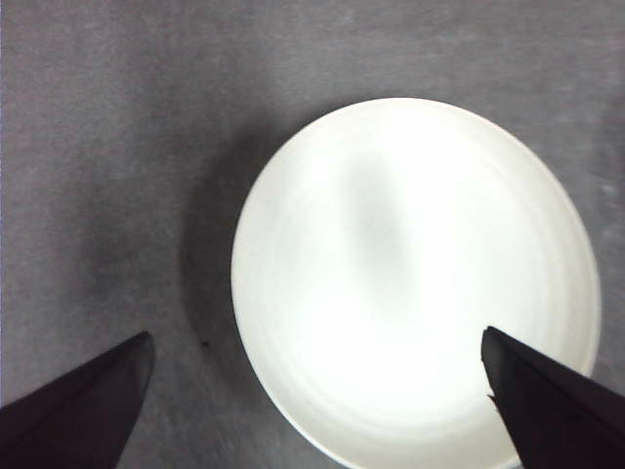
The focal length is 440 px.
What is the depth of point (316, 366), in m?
0.238
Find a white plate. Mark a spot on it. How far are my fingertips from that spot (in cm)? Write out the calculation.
Where the fingertips would meet: pixel (323, 341), depth ≈ 12.3 cm
White plate: pixel (415, 283), depth ≈ 26.1 cm
Ahead = object depth − fingertip depth = 26.1 − 12.3 = 13.8 cm
Right of the fingertips ≈ 5.5 cm
Down from the fingertips ≈ -0.1 cm
Distance = √(ahead² + right² + down²) = √(13.8² + 5.5² + (-0.1)²) = 14.9 cm
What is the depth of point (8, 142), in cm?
24.0
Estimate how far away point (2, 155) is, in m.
0.238
